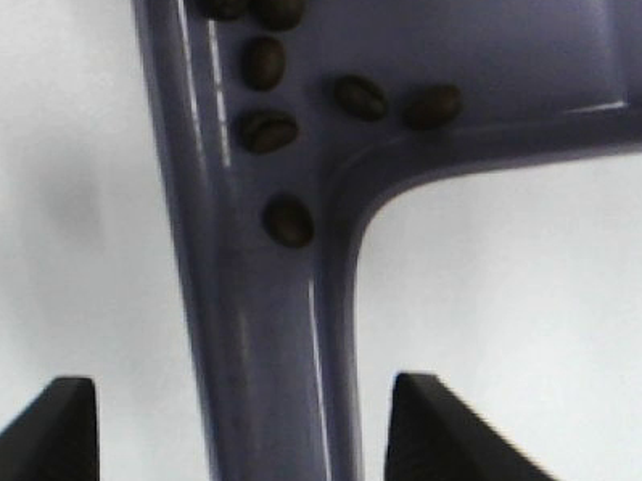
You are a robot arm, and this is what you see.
Compared with the jaws, the pan at (518, 18) is off to the right.
Looking through the camera, the pan at (518, 18) is about 15 centimetres away.
